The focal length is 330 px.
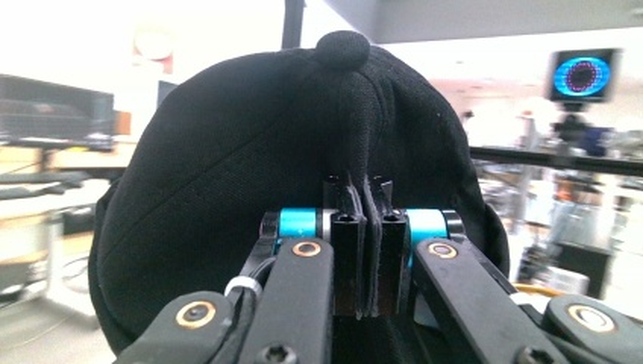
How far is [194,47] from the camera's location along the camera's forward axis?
202.1 cm

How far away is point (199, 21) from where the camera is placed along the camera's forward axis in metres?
2.007

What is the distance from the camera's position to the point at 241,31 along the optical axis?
207.0cm

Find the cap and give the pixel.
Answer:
(250, 175)

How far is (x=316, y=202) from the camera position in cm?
12.2
